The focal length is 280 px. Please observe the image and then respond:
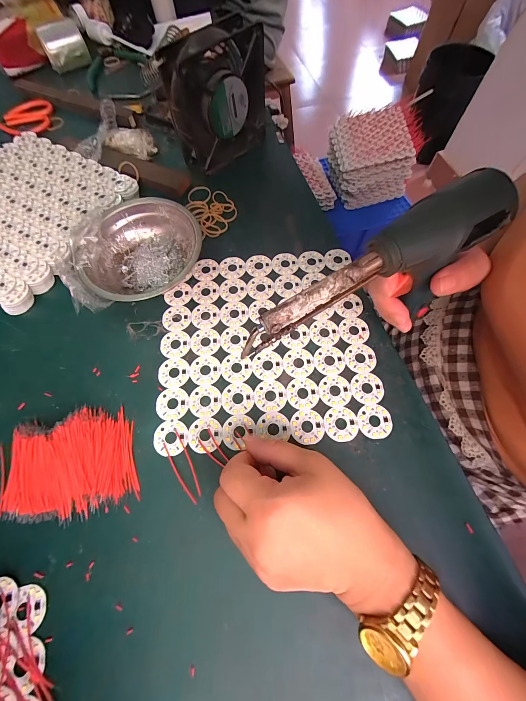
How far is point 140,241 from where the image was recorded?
1.086 feet

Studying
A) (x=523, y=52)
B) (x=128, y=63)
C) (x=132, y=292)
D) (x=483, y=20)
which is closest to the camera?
(x=132, y=292)

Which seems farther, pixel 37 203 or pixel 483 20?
pixel 483 20

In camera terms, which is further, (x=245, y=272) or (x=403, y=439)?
(x=245, y=272)

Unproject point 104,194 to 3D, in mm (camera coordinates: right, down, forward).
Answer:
(-200, -198, 351)

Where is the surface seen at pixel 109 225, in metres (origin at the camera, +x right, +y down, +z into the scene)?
(-0.173, -0.140, 0.312)

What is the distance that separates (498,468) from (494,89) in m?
1.50

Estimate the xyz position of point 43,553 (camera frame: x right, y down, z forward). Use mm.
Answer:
(-173, 160, 218)

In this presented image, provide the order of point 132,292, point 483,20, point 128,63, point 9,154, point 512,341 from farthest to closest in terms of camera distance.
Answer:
1. point 483,20
2. point 128,63
3. point 9,154
4. point 132,292
5. point 512,341

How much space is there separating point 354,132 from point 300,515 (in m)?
1.15

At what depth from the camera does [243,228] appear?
81.6 cm

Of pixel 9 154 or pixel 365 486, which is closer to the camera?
pixel 365 486

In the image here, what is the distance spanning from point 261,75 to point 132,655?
1.915 feet

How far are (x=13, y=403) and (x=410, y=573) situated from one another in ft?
1.15

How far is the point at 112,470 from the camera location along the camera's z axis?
9.22 inches

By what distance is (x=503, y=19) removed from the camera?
1.26 m

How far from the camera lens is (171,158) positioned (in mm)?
404

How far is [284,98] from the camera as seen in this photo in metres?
1.09

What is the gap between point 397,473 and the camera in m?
0.24

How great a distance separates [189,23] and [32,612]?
87.4 cm

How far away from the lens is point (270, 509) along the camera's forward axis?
0.16 meters

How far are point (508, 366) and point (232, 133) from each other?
408 mm

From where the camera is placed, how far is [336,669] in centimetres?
18.9
